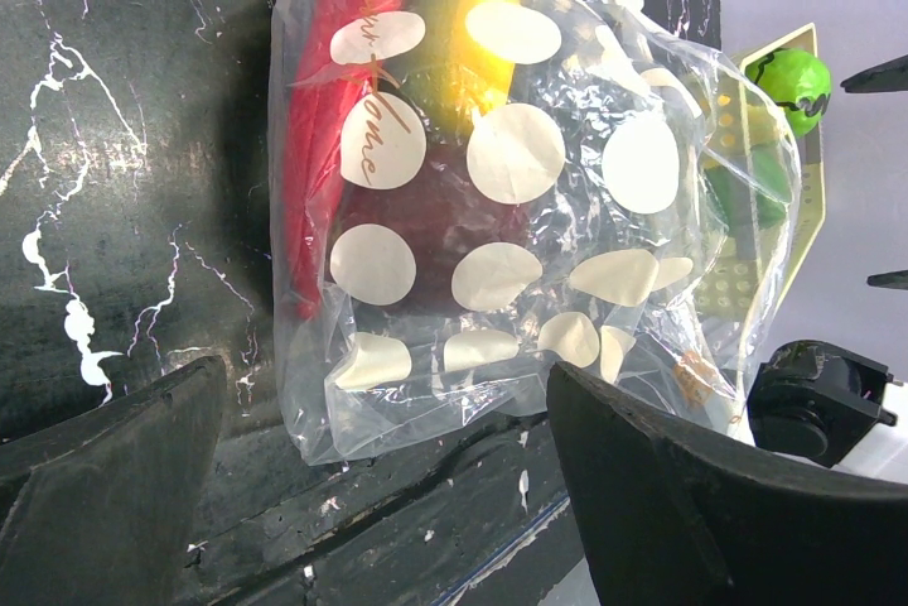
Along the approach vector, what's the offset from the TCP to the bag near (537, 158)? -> 0.053 m
